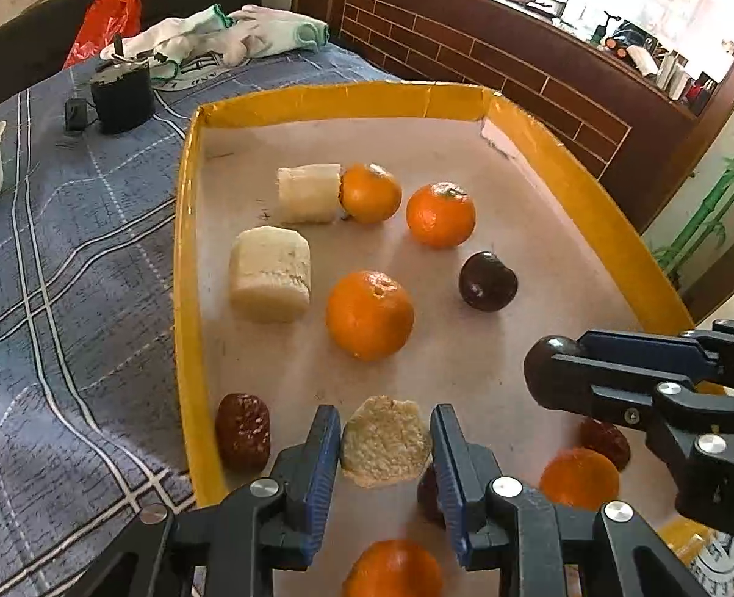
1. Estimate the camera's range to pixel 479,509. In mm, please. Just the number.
70
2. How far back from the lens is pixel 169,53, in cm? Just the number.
30.8
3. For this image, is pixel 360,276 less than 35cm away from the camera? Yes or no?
Yes.
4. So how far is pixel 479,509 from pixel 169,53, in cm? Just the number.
46.8
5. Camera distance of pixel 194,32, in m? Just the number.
0.319
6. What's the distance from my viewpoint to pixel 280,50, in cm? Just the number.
34.0
